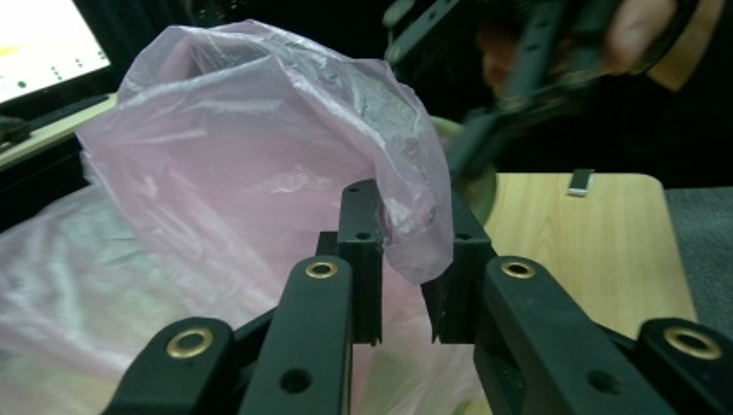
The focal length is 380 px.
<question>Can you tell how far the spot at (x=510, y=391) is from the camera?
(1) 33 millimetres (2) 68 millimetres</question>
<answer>(2) 68 millimetres</answer>
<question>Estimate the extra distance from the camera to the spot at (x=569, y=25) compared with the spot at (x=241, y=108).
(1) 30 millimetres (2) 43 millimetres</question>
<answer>(1) 30 millimetres</answer>
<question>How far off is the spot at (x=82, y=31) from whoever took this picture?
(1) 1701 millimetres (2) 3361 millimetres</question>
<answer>(1) 1701 millimetres</answer>
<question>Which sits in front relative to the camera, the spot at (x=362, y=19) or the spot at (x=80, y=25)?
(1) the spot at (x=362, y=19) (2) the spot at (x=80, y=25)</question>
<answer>(1) the spot at (x=362, y=19)</answer>
